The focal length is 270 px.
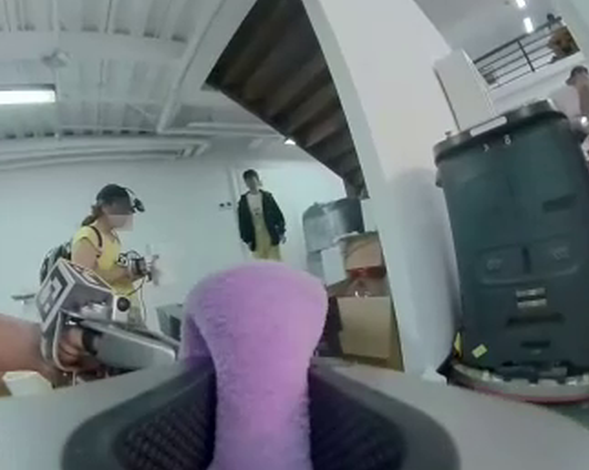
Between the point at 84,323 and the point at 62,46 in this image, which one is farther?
the point at 62,46

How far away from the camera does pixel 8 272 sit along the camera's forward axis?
184.1cm

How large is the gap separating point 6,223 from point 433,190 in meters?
3.545

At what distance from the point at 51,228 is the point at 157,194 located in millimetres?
1214

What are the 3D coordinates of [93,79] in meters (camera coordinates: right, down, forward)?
(-1.658, -1.313, 1.749)

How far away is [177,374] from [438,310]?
1242 millimetres

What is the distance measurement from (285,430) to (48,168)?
11.190 ft

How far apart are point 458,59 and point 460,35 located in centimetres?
363.2

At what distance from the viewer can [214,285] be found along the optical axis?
10.1 cm

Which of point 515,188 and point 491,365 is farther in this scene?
point 491,365

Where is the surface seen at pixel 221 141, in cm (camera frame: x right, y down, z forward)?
(-94.0, -123.3, 339.9)

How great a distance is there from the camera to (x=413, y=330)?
3.307ft

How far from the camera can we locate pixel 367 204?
1.865m

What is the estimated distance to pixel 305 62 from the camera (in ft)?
6.400

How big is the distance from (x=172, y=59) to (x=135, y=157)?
1.463m

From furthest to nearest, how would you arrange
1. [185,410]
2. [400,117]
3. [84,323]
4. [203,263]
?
[203,263], [400,117], [84,323], [185,410]

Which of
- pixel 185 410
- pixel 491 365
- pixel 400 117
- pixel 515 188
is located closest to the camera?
pixel 185 410

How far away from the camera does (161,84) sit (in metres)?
2.134

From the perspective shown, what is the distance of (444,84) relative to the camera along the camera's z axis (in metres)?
1.767

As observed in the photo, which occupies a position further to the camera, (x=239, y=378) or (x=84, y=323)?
(x=84, y=323)

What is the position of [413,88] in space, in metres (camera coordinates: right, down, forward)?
(0.681, -0.807, 1.393)

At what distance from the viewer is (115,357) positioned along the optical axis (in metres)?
0.199

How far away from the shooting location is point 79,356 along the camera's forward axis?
0.683 feet
